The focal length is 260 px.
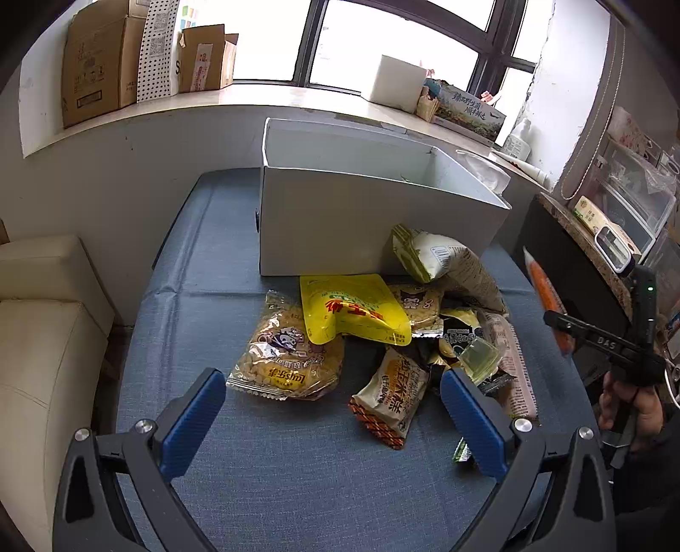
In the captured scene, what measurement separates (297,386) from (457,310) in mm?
171

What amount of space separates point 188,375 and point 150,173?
433 millimetres

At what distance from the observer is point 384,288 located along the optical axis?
0.25 meters

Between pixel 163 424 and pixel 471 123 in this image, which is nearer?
pixel 163 424

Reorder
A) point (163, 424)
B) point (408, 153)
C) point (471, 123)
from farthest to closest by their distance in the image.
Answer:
1. point (471, 123)
2. point (408, 153)
3. point (163, 424)

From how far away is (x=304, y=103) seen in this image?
400 mm

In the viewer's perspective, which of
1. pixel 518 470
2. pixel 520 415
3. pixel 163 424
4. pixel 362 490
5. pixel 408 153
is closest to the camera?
pixel 518 470

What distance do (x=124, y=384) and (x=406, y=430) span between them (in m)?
0.24

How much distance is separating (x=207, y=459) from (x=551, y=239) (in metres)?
1.10

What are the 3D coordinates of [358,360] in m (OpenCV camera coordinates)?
(0.020, 0.058, 0.224)

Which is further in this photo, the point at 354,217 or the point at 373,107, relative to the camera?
the point at 373,107

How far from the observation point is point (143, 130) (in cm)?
30.5

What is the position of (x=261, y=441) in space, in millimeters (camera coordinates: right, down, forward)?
(-54, 106, 162)

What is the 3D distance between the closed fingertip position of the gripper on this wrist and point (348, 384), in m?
0.09

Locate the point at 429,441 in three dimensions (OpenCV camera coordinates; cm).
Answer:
(7.9, 12.3, 18.3)

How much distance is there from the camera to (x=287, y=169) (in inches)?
7.17

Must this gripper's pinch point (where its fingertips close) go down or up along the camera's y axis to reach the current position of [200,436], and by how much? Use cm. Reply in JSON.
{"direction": "down", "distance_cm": 1.9}

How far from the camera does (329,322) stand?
0.594ft

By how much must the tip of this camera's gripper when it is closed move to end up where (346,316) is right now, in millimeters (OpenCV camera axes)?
(8, -19, 58)

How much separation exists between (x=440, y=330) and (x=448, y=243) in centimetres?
8.8

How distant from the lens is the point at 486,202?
24.4 cm

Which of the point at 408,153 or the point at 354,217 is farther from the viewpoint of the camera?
the point at 408,153

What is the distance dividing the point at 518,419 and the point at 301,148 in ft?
1.32

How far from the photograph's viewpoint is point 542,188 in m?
0.54

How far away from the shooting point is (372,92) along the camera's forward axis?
24.85 inches

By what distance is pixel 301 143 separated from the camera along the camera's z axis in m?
0.34

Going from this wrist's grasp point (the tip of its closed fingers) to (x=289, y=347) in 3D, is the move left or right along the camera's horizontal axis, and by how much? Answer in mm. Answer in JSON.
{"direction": "left", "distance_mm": 35}
